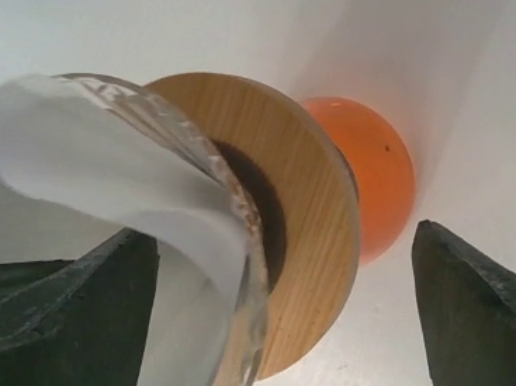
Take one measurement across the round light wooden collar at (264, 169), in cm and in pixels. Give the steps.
Real size ≈ 8.3 cm
Edge pixels: (229, 76), (327, 332)
Apparent size = √((327 - 229)² + (332 - 76)²) = 274 px
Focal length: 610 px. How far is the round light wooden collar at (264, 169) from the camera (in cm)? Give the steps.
Depth = focal length · real size / apparent size = 610 · 8.3 / 274 = 18.5 cm
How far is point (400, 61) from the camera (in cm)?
30.3
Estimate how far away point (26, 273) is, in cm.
14.6
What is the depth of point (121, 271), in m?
0.117
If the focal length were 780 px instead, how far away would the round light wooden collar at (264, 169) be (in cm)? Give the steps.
Depth = focal length · real size / apparent size = 780 · 8.3 / 274 = 23.6 cm
